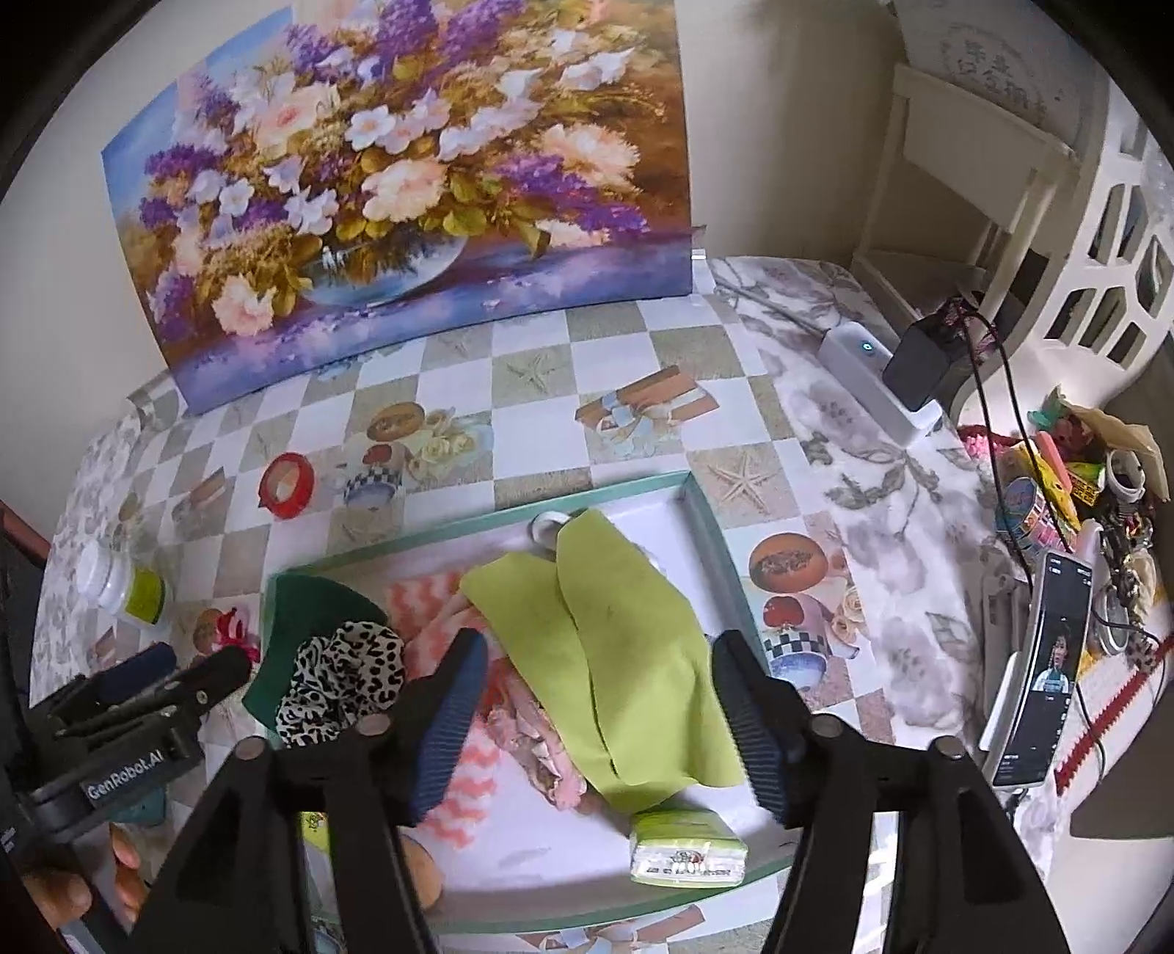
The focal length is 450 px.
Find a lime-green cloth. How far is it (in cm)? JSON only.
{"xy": [605, 641], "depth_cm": 19.5}
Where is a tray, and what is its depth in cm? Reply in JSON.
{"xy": [540, 866], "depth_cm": 18.9}
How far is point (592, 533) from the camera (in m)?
0.237
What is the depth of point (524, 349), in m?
0.359
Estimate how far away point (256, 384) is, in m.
0.375
